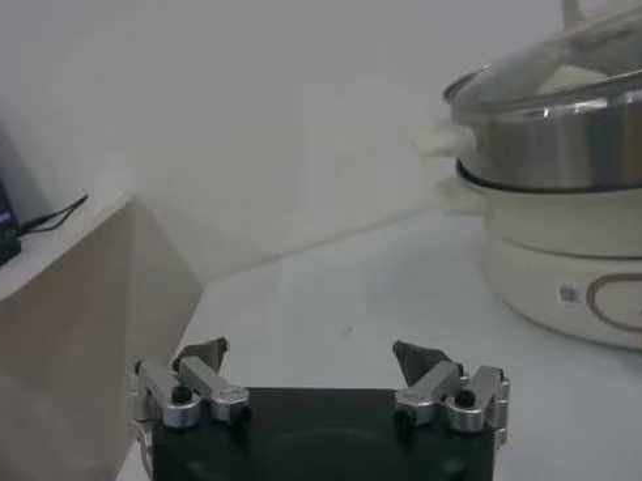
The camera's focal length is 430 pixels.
What is the distance between the camera and the point at (578, 156) in inches? Leave out the unit.
11.8
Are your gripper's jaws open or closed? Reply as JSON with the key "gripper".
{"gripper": "open"}
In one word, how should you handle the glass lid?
Gently
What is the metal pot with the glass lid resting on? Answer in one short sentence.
It is resting on a cream-coloured base.
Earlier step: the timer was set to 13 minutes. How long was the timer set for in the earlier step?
13 minutes
